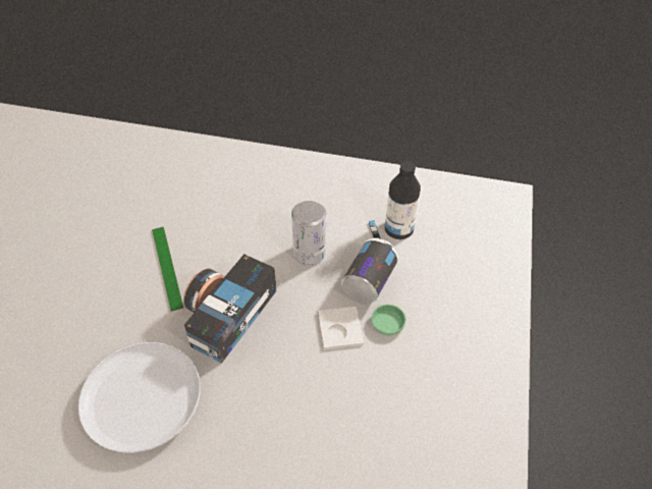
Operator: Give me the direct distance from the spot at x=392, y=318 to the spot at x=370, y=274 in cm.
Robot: 9.5 cm
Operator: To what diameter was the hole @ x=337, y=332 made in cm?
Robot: 3.6 cm
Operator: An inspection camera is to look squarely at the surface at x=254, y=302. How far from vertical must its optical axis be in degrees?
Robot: 89°
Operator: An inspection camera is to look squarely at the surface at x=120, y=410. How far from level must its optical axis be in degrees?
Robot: 90°
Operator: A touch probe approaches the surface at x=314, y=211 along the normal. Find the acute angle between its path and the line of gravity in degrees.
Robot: 0°
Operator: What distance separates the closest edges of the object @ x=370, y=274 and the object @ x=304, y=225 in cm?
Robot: 6.7 cm
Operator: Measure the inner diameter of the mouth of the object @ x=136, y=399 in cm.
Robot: 19.4 cm
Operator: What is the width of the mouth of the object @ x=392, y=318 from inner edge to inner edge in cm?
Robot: 5.8 cm
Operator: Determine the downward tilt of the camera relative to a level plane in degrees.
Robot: 49°
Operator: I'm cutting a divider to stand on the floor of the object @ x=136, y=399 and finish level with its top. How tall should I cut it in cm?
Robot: 1.8 cm
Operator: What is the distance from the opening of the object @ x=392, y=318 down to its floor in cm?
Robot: 1.3 cm
